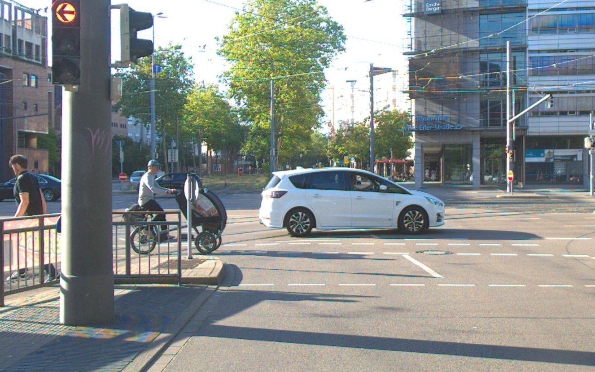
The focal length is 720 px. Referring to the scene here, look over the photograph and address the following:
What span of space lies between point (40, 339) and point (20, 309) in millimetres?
1599

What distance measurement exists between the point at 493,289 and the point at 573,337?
2.82 m

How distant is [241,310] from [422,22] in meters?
58.8

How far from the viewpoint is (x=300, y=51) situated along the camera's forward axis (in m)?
69.0

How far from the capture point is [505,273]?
11.1m

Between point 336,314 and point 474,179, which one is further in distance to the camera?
point 474,179

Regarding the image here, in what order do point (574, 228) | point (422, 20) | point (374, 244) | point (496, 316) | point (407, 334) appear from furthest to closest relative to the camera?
point (422, 20) > point (574, 228) > point (374, 244) > point (496, 316) > point (407, 334)

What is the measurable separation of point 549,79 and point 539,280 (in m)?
52.3

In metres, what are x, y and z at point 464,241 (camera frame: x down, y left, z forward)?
(1.19, -3.76, 16.13)

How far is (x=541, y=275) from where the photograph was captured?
1085 cm

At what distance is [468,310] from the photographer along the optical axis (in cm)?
807

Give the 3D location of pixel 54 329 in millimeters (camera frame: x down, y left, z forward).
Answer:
(1344, 2386, 7325)

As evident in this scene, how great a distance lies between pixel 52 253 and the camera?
31.3 feet

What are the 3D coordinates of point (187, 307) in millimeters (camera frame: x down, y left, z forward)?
(1323, 1256, 8451)

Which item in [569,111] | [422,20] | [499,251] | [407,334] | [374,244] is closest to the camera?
[407,334]

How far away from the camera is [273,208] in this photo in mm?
18165

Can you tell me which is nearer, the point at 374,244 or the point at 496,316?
the point at 496,316

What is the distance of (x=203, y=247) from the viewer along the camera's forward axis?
1408 centimetres

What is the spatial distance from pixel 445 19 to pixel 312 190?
48845 mm

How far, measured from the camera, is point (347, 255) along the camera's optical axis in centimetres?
1358

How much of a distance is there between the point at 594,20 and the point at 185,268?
2188 inches

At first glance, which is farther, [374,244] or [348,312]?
[374,244]

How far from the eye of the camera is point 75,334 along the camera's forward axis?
7.03 meters
